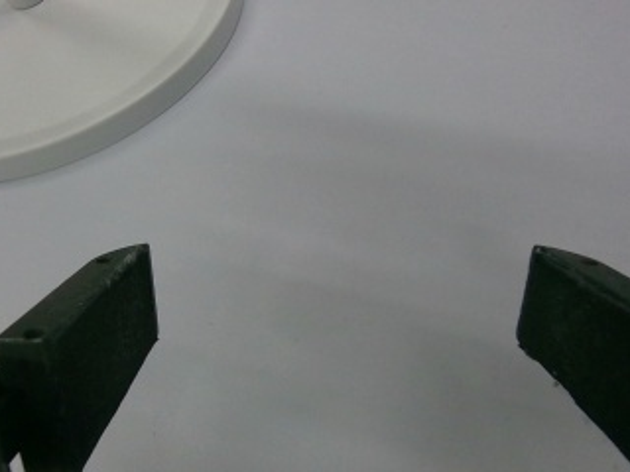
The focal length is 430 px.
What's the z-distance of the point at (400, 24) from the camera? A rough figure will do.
18 centimetres
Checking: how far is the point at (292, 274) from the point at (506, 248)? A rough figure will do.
7 centimetres
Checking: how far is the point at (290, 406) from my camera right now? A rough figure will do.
11 centimetres
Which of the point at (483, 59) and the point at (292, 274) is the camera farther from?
The point at (483, 59)
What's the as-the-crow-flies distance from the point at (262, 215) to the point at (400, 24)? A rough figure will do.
11 centimetres
